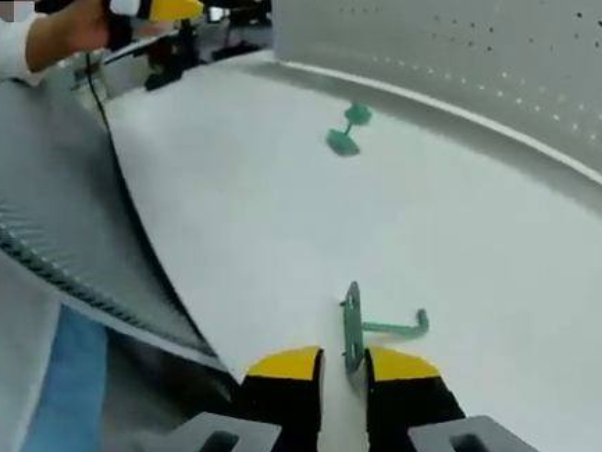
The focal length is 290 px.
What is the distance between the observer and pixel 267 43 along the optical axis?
88.07 inches

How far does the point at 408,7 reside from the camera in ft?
0.977

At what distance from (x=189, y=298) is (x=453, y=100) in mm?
374

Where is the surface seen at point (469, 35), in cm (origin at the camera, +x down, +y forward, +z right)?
(-23.0, 25.6, 19.5)

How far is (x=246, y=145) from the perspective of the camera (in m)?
0.292

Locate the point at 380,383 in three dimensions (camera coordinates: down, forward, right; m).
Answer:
(0.048, 0.078, 0.022)

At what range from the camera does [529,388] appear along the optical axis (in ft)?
0.305

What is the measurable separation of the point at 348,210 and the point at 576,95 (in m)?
0.286

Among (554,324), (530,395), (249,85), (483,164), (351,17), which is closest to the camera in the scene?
(530,395)

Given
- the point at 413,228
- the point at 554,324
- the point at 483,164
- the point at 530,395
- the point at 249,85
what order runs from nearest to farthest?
the point at 530,395
the point at 554,324
the point at 413,228
the point at 483,164
the point at 249,85

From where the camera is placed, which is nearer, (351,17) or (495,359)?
(495,359)

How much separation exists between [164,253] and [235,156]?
12.7 cm

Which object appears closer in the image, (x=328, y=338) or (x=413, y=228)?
(x=328, y=338)

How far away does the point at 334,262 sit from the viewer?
170 millimetres

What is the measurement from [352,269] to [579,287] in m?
0.155

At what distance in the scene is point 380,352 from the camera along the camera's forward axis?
9.9 centimetres

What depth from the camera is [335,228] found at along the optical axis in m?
0.190

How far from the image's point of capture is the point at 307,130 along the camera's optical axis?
0.308 metres

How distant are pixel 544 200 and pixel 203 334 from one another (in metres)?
0.276

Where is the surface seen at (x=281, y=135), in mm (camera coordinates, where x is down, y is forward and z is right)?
(-95, 302, -22)

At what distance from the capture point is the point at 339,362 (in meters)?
0.124

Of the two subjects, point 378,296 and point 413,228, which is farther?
point 413,228

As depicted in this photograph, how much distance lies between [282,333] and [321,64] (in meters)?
0.497
